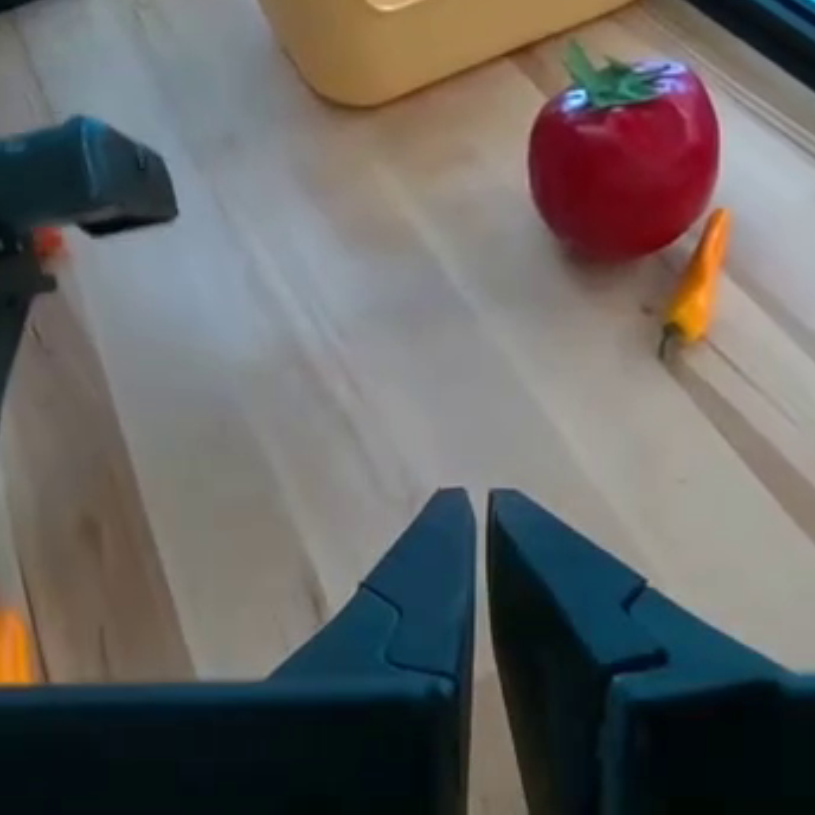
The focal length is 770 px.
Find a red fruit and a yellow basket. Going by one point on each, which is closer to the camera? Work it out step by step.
Red fruit: pixel (626, 129), depth ≈ 24.3 cm
Yellow basket: pixel (384, 24), depth ≈ 31.6 cm
Depths: 24.3 < 31.6
Closer: red fruit
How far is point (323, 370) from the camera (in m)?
0.280
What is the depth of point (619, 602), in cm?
7.1
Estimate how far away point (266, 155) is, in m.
0.351
